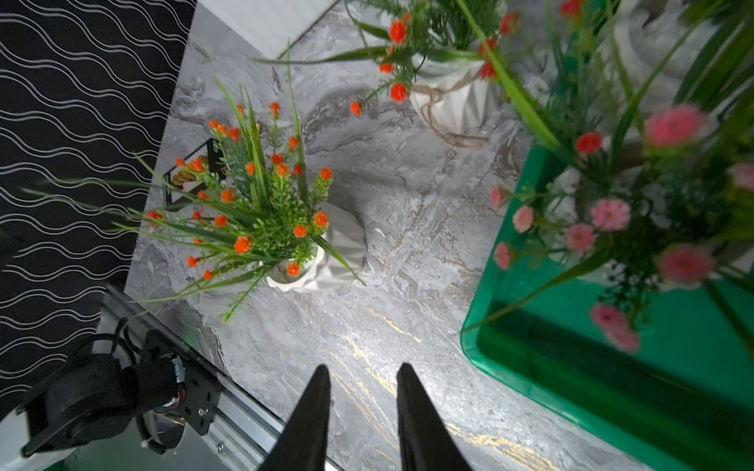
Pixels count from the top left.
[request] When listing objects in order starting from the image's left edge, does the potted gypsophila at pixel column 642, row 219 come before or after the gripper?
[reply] after
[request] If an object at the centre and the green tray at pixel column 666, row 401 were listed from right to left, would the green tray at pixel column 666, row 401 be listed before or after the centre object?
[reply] before
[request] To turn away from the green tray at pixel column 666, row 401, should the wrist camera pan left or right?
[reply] left
